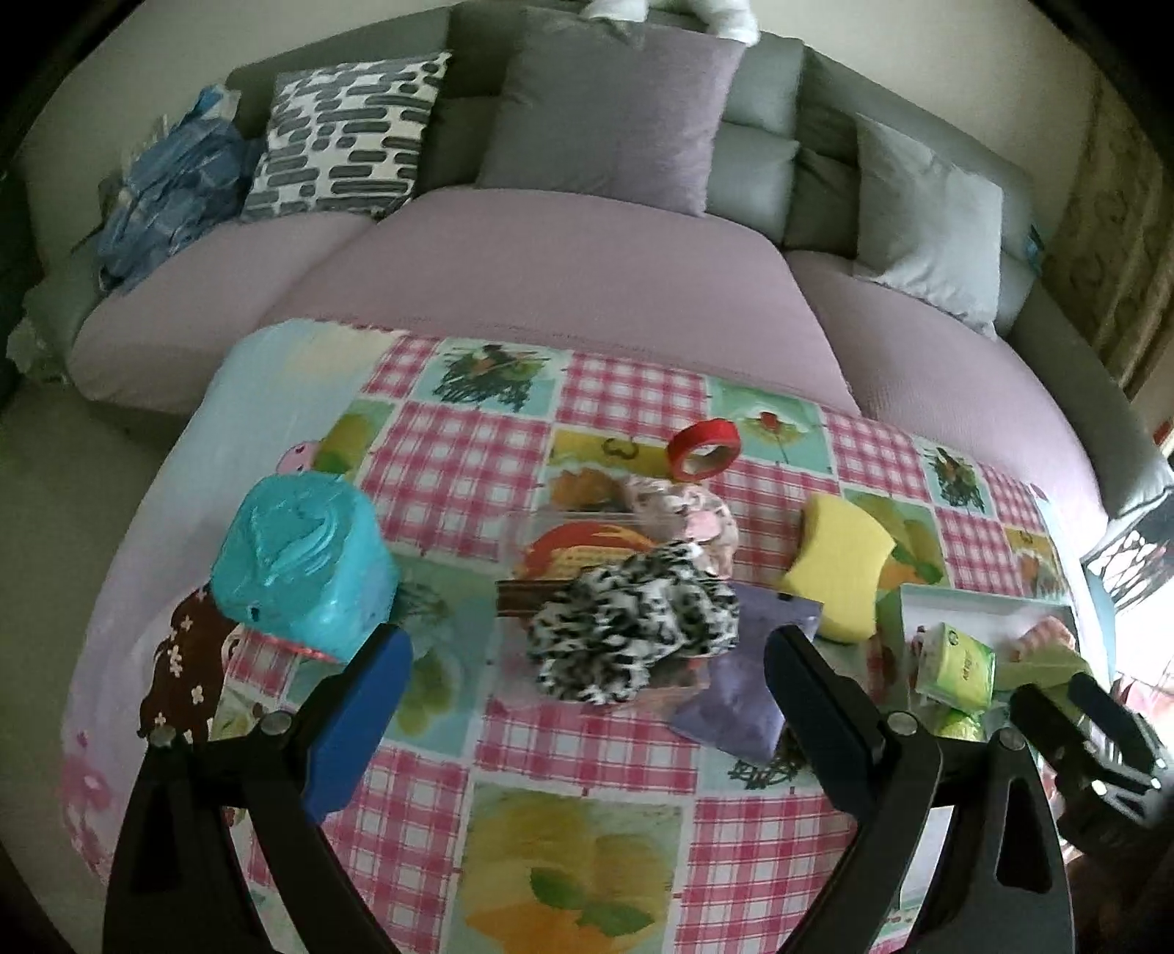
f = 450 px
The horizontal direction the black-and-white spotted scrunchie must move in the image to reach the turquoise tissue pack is left.
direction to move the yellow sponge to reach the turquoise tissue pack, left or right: left
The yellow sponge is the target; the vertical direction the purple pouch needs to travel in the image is up.
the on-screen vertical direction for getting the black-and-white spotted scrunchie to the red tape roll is up
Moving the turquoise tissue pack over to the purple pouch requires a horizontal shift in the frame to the right.
